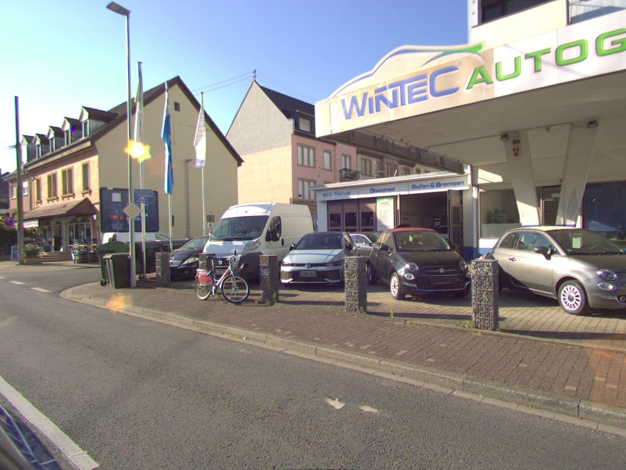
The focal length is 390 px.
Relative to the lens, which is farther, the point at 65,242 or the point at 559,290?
the point at 65,242

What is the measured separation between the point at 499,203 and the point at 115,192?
76.6 feet

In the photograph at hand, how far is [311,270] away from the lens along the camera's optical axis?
32.0 feet

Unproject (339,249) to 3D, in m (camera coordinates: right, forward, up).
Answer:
(0.74, 10.67, -0.38)

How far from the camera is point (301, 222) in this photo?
14.0 metres

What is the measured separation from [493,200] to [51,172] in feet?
106

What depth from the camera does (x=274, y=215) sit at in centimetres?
1205

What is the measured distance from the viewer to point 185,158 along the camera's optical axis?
30.3 metres

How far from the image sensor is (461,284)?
780 cm

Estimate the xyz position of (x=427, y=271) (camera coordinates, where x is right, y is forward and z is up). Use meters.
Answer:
(2.28, 7.66, -0.71)

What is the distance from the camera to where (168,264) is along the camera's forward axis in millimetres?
11833

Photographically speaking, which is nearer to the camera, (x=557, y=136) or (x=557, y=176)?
(x=557, y=136)

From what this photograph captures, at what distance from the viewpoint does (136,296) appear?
1047 cm

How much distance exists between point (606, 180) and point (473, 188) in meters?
4.70

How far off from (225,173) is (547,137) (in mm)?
26251

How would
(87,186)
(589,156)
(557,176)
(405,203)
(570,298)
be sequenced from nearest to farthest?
1. (570,298)
2. (589,156)
3. (557,176)
4. (405,203)
5. (87,186)

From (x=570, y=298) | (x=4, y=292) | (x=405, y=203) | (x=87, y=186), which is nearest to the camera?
(x=570, y=298)

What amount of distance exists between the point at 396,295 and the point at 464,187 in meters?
10.9

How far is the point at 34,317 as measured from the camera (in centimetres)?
827

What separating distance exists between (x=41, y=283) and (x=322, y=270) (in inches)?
483

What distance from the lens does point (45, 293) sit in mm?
12611

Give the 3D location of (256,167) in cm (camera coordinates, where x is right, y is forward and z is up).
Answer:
(-609, 4238, 713)

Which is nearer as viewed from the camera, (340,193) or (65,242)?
(340,193)
